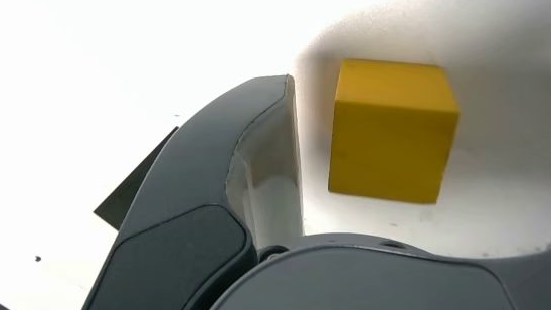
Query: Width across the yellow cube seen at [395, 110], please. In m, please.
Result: 0.040 m.
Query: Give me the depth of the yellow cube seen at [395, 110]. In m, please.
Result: 0.129 m.
